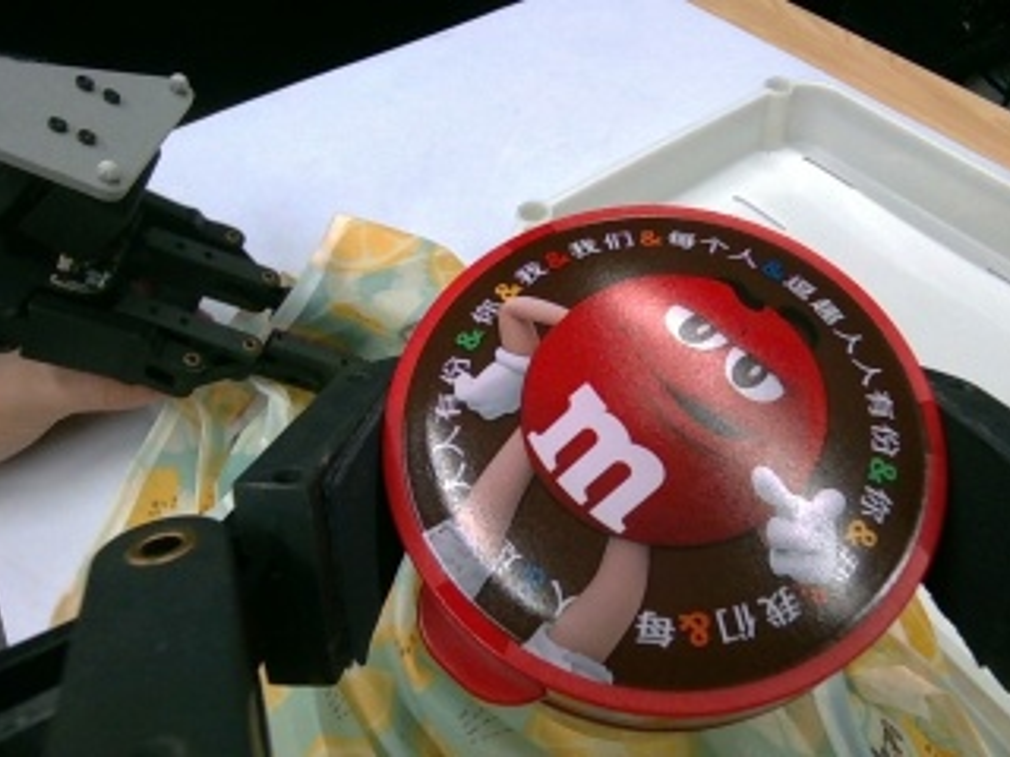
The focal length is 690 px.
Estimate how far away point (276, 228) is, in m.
0.363
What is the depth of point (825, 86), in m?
0.360
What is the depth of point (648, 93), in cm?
42.8
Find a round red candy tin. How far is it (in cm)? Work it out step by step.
Pixel: (664, 449)
Endpoints: (386, 466), (942, 466)
Size in the image = 942 - 386 = 556 px
Actual size ~ 6.7 cm
Distance = focal length * actual size / size in the image = 690 * 6.7 / 556 = 8.3 cm
